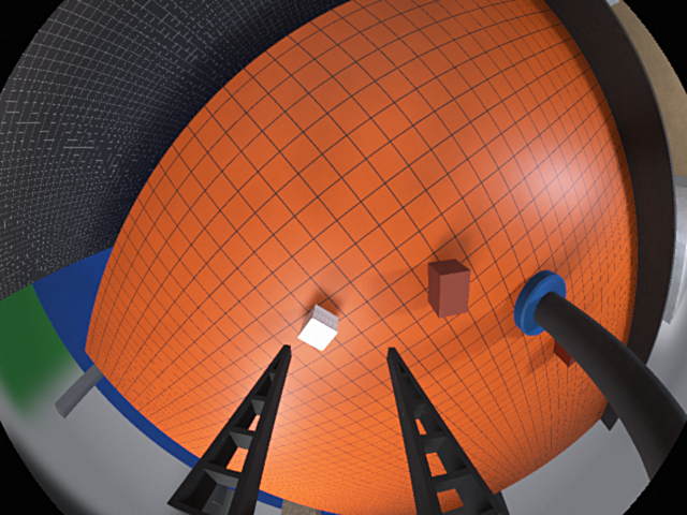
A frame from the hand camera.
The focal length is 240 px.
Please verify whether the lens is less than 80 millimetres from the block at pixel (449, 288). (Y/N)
N

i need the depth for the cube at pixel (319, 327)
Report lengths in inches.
It's roughly 8.5 inches from the lens.

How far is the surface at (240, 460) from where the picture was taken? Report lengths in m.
Close to 0.376 metres.

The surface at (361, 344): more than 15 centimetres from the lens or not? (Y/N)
Y

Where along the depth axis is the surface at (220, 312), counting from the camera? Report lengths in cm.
The camera is 24.7 centimetres from the surface at (220, 312).

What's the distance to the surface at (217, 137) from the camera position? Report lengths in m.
The surface at (217, 137) sits about 0.190 metres away.

